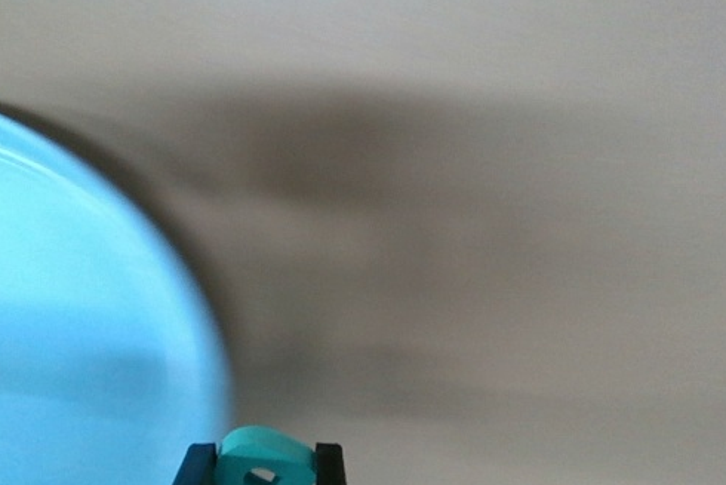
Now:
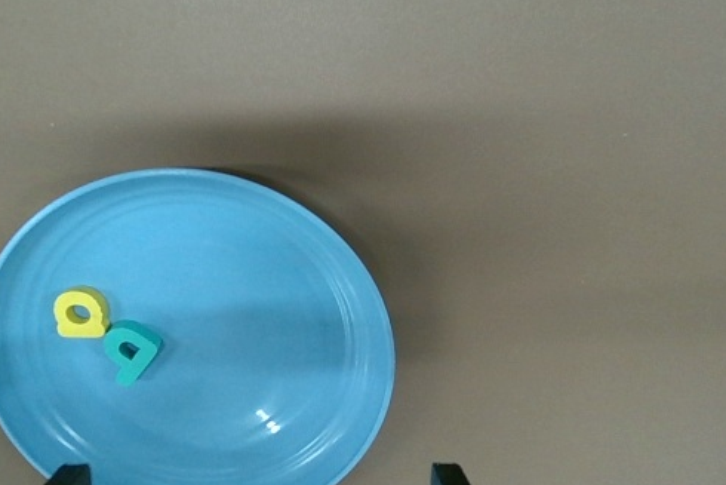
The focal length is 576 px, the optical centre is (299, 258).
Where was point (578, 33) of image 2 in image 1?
out of view
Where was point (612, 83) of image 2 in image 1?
[618, 81]
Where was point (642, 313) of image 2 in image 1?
[603, 414]
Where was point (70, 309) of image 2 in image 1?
out of view
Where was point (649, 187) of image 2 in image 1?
[645, 244]
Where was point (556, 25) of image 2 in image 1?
out of view
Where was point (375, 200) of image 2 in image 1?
[247, 194]
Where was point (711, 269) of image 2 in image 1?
[711, 372]
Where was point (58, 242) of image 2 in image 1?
out of view
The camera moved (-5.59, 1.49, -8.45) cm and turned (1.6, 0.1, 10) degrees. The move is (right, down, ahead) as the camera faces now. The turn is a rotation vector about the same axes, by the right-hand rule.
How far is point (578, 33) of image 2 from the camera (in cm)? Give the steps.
Match in image 1: out of view, so can't triangulate
Estimated depth ≈ 24.6 cm
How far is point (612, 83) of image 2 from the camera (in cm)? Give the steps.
Match in image 1: (618, 81)
Lens distortion: small
With the camera's turn undone = (618, 81) rotated by (-1.6, -0.1, -10) degrees = (580, 47)
Parallax in y = 47 − 83 = -36 px
Pixels from centre = 47 − 258 = -211 px
Depth = (focal length × move down − pixels from centre × move ahead) / parallax = (576 × 1.49 − (-211) × (-8.45)) / (-36) = (858.24 − 1782.95) / (-36) = -924.71 / (-36) = 25.7 cm
